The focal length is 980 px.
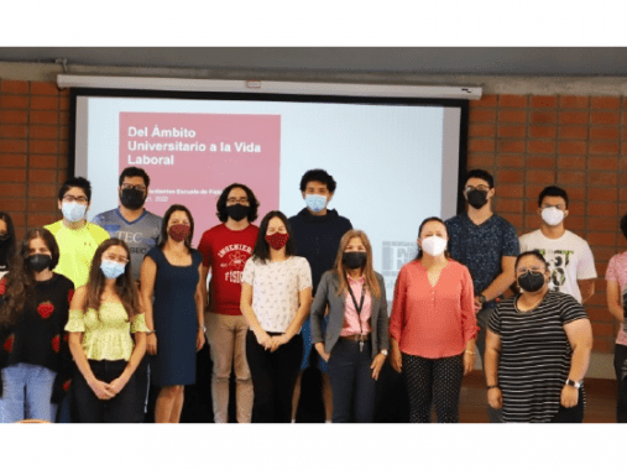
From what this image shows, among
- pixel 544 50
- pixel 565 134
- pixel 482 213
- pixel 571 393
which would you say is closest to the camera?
pixel 571 393

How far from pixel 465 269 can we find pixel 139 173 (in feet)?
5.41

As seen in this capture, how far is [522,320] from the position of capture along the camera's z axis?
4163 mm

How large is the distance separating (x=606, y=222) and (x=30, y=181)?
13.5 feet

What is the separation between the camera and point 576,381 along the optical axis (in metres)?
4.14

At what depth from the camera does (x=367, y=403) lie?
447cm

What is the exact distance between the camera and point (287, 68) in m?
6.88

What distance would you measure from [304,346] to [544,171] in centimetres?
309

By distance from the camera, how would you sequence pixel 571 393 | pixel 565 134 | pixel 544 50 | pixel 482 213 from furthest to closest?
pixel 565 134 > pixel 544 50 > pixel 482 213 > pixel 571 393

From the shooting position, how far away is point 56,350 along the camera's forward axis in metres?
4.14

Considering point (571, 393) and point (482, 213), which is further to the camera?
point (482, 213)

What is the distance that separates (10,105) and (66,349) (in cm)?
323

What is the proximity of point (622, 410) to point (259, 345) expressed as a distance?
166 centimetres

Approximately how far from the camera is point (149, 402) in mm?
4651

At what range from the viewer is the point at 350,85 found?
6904 mm

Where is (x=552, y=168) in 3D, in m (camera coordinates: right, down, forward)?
(1.71, -0.47, 7.12)

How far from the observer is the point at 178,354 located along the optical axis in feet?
14.9

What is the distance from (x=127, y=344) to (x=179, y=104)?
2.95 meters

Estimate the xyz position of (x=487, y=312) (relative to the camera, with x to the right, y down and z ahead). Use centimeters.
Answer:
(87, 38, 492)

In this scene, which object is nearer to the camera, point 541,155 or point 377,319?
point 377,319

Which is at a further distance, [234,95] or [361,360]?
[234,95]

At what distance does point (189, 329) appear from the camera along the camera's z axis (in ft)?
14.9

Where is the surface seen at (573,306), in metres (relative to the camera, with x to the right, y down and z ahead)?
(1.09, 0.30, 4.17)
